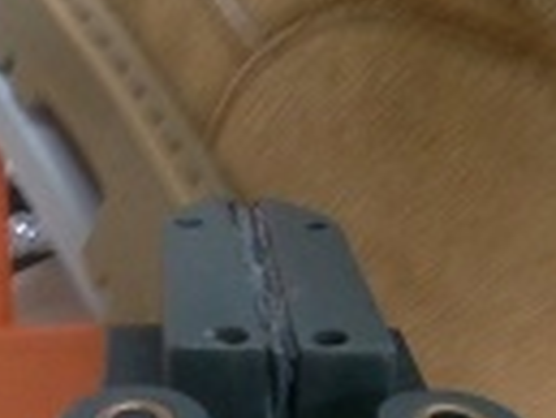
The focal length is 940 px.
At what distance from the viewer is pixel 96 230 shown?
0.664 feet

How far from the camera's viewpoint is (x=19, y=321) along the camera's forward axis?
0.819ft

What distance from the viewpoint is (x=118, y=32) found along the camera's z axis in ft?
0.653

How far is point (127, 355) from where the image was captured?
94 mm

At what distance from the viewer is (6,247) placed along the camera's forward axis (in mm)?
247

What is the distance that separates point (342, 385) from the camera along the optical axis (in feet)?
0.279

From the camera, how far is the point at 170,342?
0.086m

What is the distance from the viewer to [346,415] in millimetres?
85

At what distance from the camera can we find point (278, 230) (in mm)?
113
